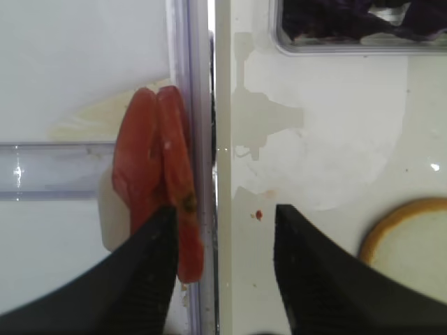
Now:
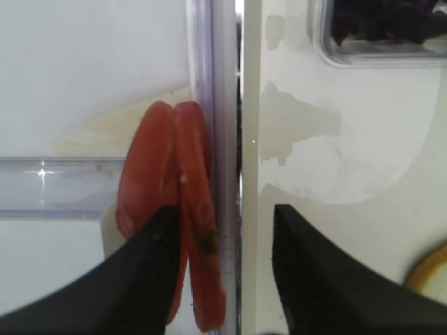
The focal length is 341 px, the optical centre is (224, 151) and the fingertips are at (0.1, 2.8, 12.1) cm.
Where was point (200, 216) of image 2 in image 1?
[181, 175]
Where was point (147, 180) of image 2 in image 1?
[137, 149]
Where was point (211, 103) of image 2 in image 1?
[189, 94]
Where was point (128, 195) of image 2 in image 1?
[122, 161]
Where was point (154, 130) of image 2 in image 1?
[142, 109]
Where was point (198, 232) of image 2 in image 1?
[179, 192]
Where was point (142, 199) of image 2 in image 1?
[133, 165]
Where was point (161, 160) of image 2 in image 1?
[148, 133]
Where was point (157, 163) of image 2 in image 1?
[145, 135]
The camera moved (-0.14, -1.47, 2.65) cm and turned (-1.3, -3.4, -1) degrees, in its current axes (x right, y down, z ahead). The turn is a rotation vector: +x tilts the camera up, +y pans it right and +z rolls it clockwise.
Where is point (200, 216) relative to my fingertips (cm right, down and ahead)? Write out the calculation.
In image 1: (181, 175)
Lens distortion: small
With the camera's turn undone = (181, 175) rotated by (1.3, 3.4, 1) degrees = (201, 167)
Disparity in y = 167 - 216 = -49 px
Pixels from centre = 167 - 151 = 16 px
Depth = (focal length × move down - pixels from centre × move ahead) / disparity = (341 × (-1.47) - 16 × 2.65) / (-49) = (-501.27 - 42.4) / (-49) = -543.67 / (-49) = 11.1 cm
Right of the camera = (x - centre x) × depth / focal length = (200 - 224) × 11.1 / 341 = -0.8 cm
Down from the camera = (y - centre y) × depth / focal length = (216 - 151) × 11.1 / 341 = 2.1 cm
Offset = (right, down, depth) - fingertips = (-0.8, 2.1, 11.1) - (0.1, 2.8, 12.1) = (-0.9, -0.7, -1.0) cm
Is that point where the fingertips would close? yes
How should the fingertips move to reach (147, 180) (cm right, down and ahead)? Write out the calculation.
In image 1: (137, 149)
Lens distortion: small
With the camera's turn undone = (137, 149) rotated by (1.3, 3.4, 1) degrees = (158, 140)
Disparity in y = 140 - 180 = -40 px
Pixels from centre = 140 - 151 = -11 px
Depth = (focal length × move down - pixels from centre × move ahead) / disparity = (341 × (-1.47) - (-11) × 2.65) / (-40) = (-501.27 - (-29.15)) / (-40) = -472.12 / (-40) = 11.8 cm
Right of the camera = (x - centre x) × depth / focal length = (147 - 224) × 11.8 / 341 = -2.7 cm
Down from the camera = (y - centre y) × depth / focal length = (180 - 151) × 11.8 / 341 = 1.0 cm
Offset = (right, down, depth) - fingertips = (-2.7, 1.0, 11.8) - (0.1, 2.8, 12.1) = (-2.8, -1.8, -0.3) cm
Is that point where the fingertips would close? maybe
